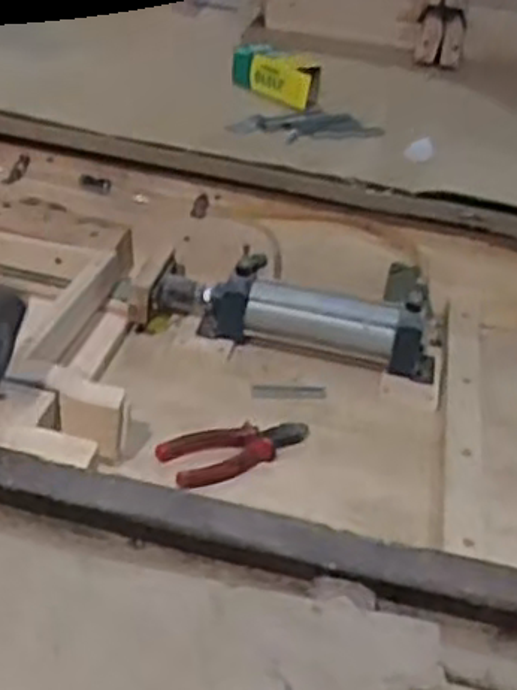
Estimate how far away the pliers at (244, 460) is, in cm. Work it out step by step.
Edges: (157, 460), (309, 429)
True size across the line of sight ≈ 14.6 cm
Size in pixels = √((309 − 157)² + (460 − 429)²) = 155 px
Focal length ≈ 960 px
Depth = focal length × true size / size in pixels = 960 × 14.6 / 155 = 90.4 cm
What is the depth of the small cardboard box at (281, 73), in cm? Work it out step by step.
Edges: (232, 55), (319, 90)
True size across the line of sight ≈ 13.1 cm
Size in pixels = √((319 − 232)² + (90 − 55)²) = 94 px
Depth = focal length × true size / size in pixels = 960 × 13.1 / 94 = 133.8 cm
